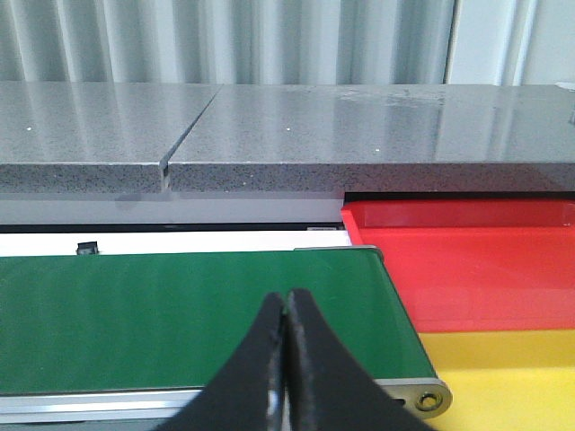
Input: Which is closest to the pincers, the red tray at 486,264 or the yellow tray at 509,379?
Output: The yellow tray sits closer.
